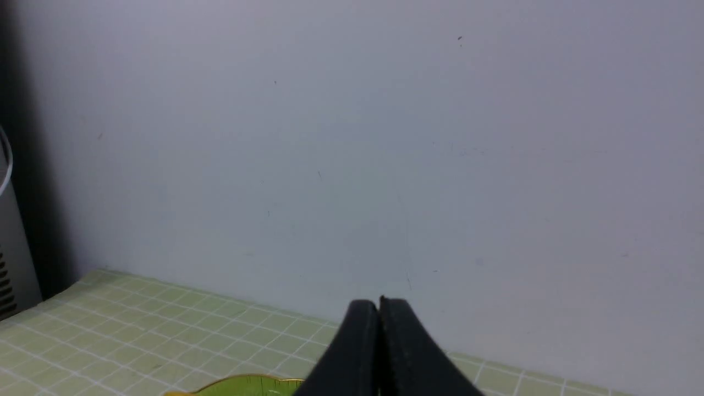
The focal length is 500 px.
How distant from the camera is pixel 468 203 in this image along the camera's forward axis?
0.539 meters

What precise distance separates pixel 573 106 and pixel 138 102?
54.7cm

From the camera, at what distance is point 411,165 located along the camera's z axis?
552 mm

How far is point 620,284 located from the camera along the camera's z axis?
504 millimetres

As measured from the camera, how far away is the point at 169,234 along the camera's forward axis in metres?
0.754

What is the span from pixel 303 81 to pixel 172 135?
0.224m

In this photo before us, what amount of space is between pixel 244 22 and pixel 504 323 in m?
0.457

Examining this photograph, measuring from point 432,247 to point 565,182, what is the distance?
16.1 centimetres

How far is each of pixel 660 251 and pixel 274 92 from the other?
0.440 m

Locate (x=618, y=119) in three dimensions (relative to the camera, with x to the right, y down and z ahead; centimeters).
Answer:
(24.1, -7.5, 45.3)

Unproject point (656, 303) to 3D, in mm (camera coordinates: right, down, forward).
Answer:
(302, 101, 496)

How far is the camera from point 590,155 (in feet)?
1.552

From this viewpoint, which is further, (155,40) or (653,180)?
(155,40)

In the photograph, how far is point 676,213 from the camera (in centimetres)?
46.0

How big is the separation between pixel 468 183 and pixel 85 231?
649 mm

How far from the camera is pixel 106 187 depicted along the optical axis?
0.775 m

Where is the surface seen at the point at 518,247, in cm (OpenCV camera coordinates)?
(17.7, 4.8, 53.4)

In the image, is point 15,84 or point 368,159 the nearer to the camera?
point 368,159

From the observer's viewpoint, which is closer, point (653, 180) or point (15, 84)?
point (653, 180)

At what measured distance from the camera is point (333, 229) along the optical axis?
0.626m

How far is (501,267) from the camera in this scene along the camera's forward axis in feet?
1.806
